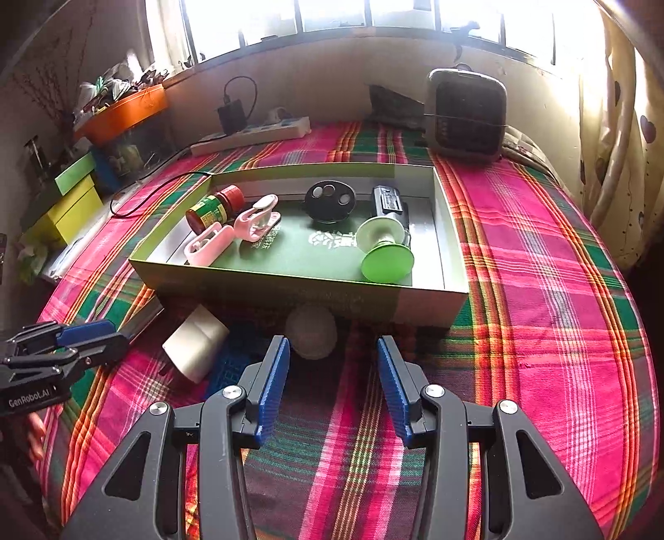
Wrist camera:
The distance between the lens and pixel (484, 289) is 6.1 in.
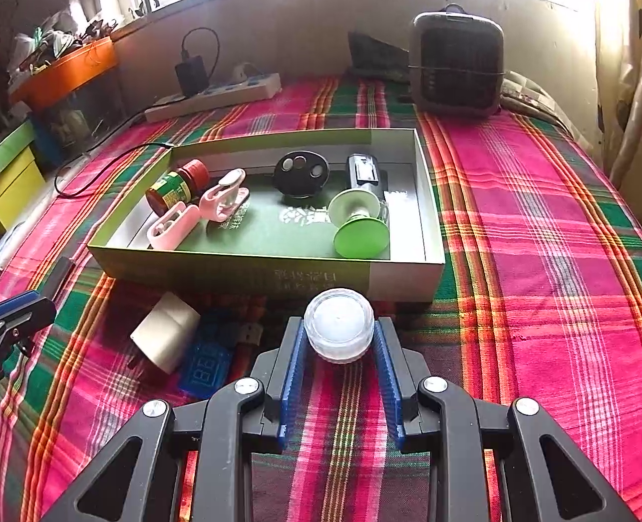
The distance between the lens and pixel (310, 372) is 5.9 in.
